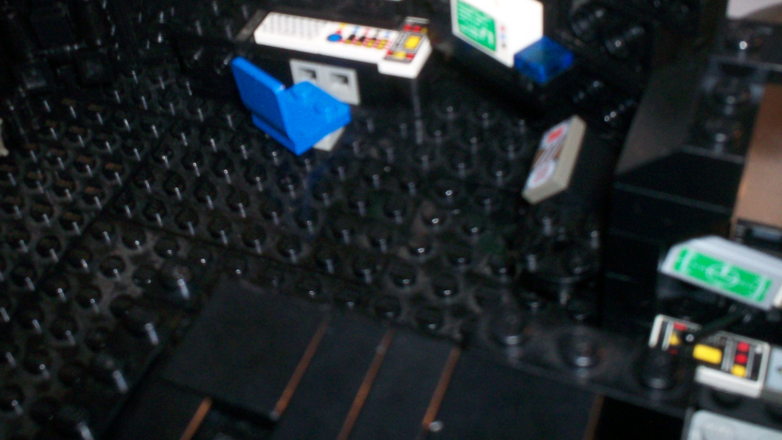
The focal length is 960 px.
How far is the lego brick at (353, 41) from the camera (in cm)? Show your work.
Opposite edges: (256, 27), (428, 56)
Physical size ≈ 3.9 cm
Size in pixels = √((428 − 256)² + (56 − 27)²) = 174 px
Distance = focal length × physical size ÷ size in pixels = 960 × 3.9 ÷ 174 = 21.5 cm
